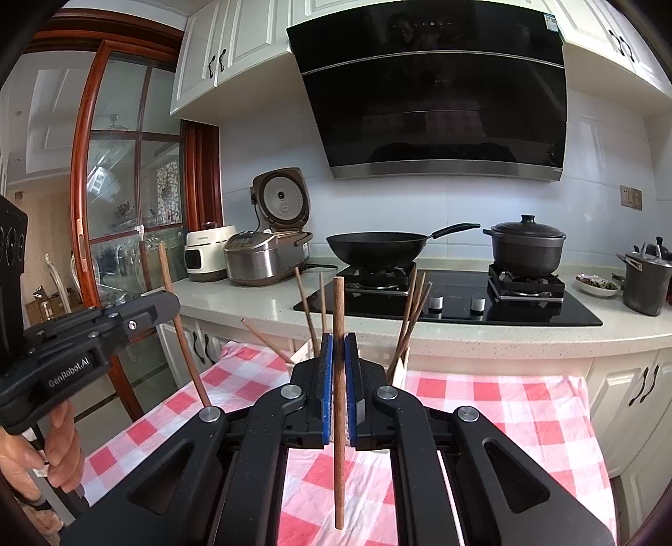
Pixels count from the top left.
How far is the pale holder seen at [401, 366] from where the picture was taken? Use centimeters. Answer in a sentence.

The pale holder seen at [401, 366] is at a depth of 31.5 centimetres.

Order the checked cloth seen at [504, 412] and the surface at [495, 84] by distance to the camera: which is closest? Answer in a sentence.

Of the surface at [495, 84] and the checked cloth seen at [504, 412], the one nearer the lens is the checked cloth seen at [504, 412].

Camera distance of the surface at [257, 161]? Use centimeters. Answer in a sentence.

The surface at [257, 161] appears at a camera distance of 118.1 centimetres.

